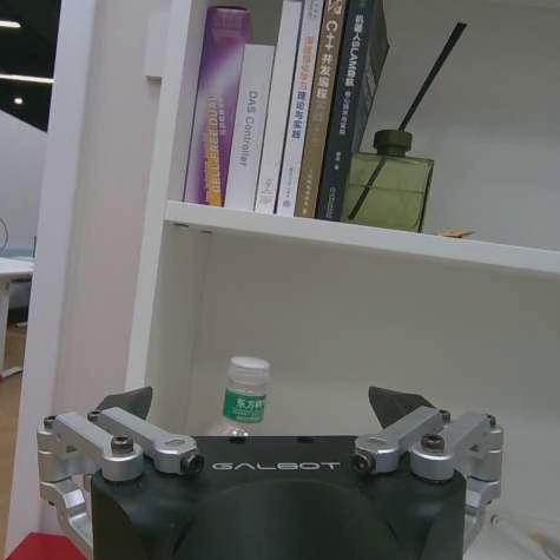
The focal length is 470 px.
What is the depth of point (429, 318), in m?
0.628
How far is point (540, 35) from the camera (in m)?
0.585
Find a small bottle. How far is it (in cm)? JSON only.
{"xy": [244, 400], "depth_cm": 44.1}
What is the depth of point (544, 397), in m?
0.618
